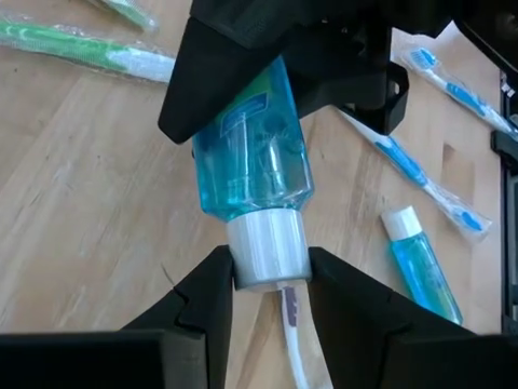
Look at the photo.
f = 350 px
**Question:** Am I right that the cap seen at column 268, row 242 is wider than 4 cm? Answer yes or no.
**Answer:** No

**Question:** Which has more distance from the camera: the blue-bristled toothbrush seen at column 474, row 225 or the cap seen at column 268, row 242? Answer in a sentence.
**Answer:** Between the blue-bristled toothbrush seen at column 474, row 225 and the cap seen at column 268, row 242, the one that lies farther from the camera is the blue-bristled toothbrush.

